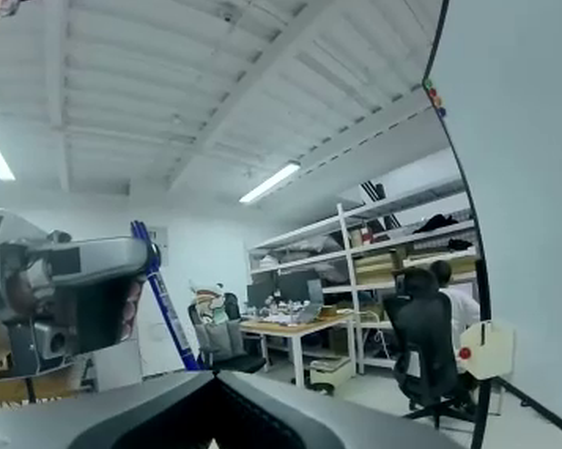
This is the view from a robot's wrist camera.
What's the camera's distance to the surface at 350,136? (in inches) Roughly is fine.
116 inches.
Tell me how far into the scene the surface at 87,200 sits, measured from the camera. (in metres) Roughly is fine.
2.52 metres.
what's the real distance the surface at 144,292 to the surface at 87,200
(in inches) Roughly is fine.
59 inches.
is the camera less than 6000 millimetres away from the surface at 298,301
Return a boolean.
True
